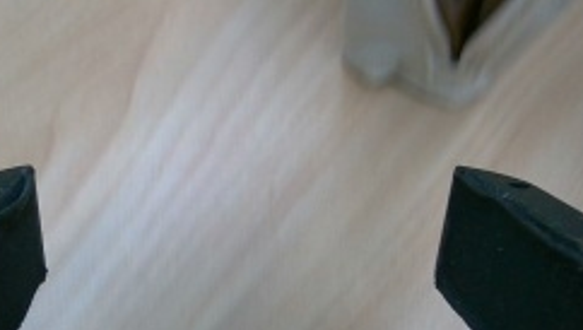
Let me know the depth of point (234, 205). Roughly 15.6 cm.
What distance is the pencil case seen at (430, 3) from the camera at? The camera is 18.6 cm from the pencil case seen at (430, 3).
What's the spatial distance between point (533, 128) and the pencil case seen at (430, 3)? approx 5.2 cm
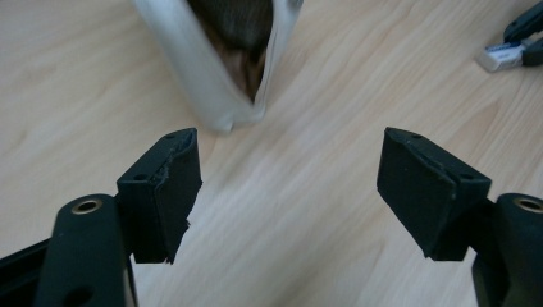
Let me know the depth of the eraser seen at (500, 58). Roughly 21.6 cm.
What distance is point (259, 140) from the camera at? The camera is 19.3 cm from point (259, 140).
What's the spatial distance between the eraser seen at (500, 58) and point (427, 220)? approx 21.3 cm
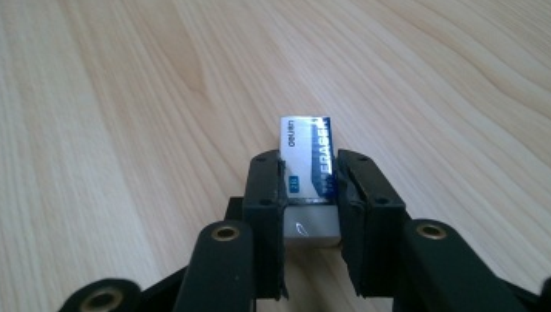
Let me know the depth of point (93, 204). Roughly 11.4 cm.
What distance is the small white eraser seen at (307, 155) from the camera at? The camera is 9.0 cm from the small white eraser seen at (307, 155).
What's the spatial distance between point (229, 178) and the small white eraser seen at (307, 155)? approx 3.8 cm
